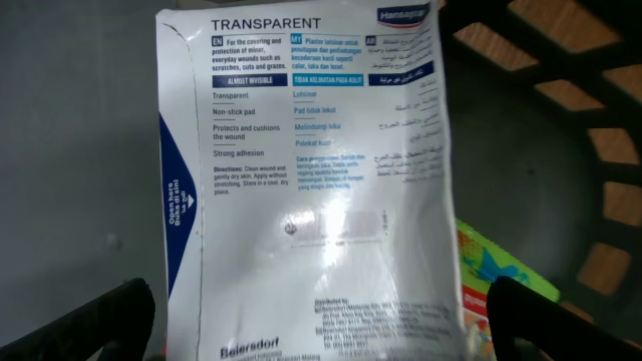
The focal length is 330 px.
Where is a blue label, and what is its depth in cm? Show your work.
Pixel: (377, 79)
Edge pixels: (369, 83), (433, 69)
Size in pixels = sqrt((433 - 369)^2 + (83 - 69)^2) = 66 px
Real size ≈ 1.8 cm
Distance = focal length * real size / size in pixels = 330 * 1.8 / 66 = 9.0 cm
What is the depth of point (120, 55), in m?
0.108
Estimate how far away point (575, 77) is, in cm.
9.8
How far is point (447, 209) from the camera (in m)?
0.086
